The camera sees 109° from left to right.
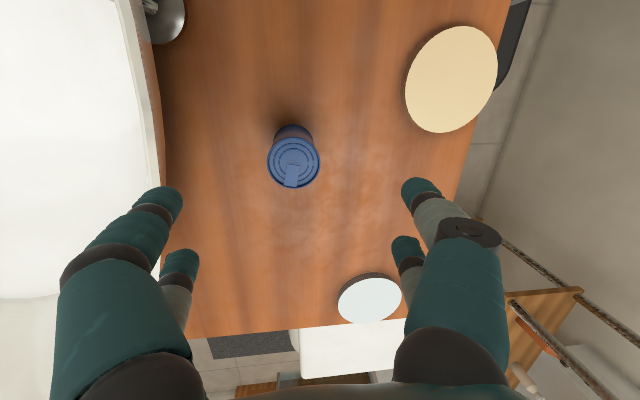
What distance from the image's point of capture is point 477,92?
0.290 m

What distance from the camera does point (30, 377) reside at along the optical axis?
29.0cm

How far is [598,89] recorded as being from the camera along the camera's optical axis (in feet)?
2.823

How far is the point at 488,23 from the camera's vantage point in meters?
0.270

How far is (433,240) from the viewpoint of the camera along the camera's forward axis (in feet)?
0.269

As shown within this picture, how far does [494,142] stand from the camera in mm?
1262

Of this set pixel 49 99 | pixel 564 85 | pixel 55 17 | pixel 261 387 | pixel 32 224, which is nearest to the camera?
pixel 55 17

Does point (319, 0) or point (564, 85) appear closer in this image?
point (319, 0)

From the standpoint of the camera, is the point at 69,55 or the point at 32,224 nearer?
the point at 69,55

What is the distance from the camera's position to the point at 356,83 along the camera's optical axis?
0.283m

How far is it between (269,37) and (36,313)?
492 millimetres

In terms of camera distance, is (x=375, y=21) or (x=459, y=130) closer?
(x=375, y=21)

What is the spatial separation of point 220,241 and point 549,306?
983mm

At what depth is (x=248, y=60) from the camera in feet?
0.857

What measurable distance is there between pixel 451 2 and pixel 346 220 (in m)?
0.296

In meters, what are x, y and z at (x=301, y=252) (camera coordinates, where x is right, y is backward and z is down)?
(-0.031, -0.388, 0.088)

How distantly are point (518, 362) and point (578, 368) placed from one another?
17.08 inches

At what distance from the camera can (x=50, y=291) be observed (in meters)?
0.339

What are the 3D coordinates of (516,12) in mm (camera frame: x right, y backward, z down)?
(672, -790, -641)

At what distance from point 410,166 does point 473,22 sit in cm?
17.8

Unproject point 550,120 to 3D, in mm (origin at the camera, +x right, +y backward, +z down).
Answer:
(1023, -1026, -353)

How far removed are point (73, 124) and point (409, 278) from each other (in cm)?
37.5

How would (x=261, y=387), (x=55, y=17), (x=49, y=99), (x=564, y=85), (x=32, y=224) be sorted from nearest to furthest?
(x=55, y=17) → (x=49, y=99) → (x=32, y=224) → (x=564, y=85) → (x=261, y=387)
